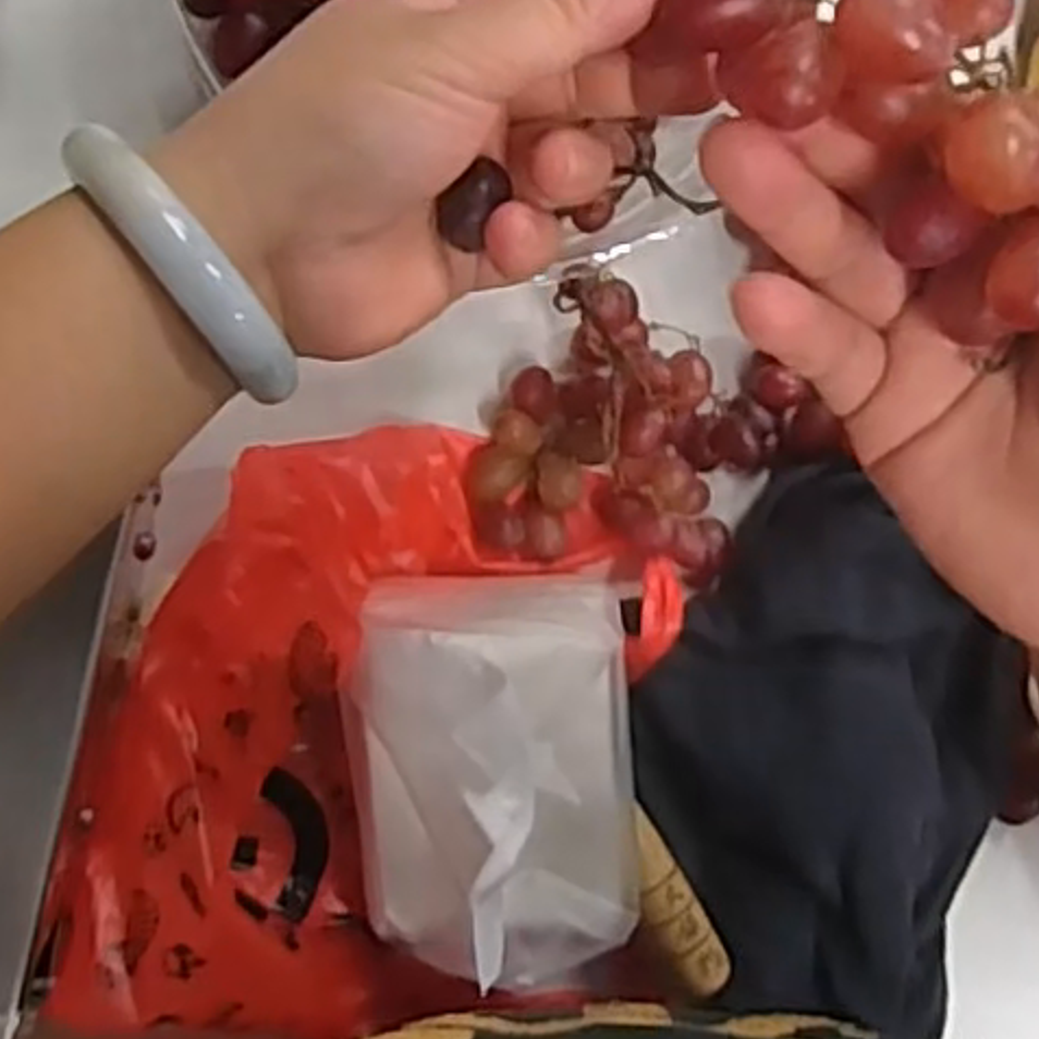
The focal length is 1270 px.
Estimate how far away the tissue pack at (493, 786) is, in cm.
43.9
